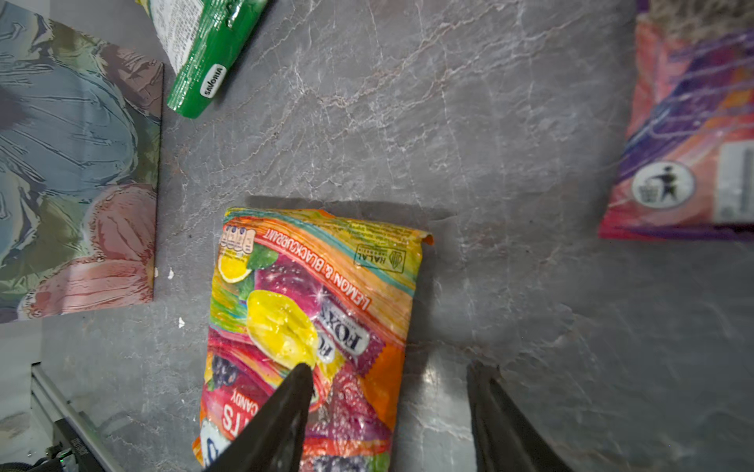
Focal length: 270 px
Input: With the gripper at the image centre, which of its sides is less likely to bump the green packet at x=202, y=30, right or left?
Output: right
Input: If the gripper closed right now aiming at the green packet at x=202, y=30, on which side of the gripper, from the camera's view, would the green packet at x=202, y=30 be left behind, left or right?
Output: left
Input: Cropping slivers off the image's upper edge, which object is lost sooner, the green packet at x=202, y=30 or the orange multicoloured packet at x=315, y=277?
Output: the green packet
